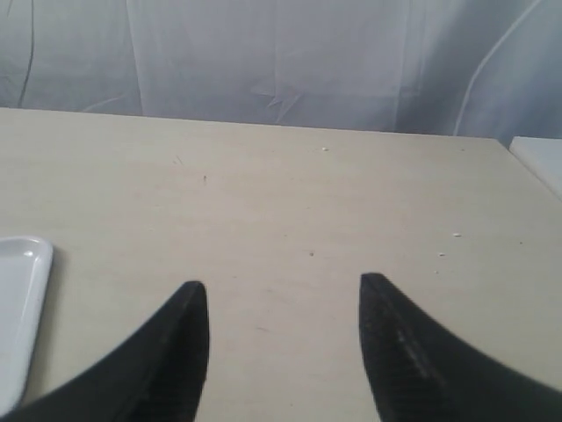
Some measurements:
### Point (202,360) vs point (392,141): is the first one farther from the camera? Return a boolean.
False

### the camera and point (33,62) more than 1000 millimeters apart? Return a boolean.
False

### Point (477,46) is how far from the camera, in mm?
Roughly 711 millimeters

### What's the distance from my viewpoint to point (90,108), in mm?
Roughly 802 millimeters

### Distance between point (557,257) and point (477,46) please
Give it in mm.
Roughly 413 millimeters

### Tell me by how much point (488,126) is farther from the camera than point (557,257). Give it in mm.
Roughly 350 millimeters

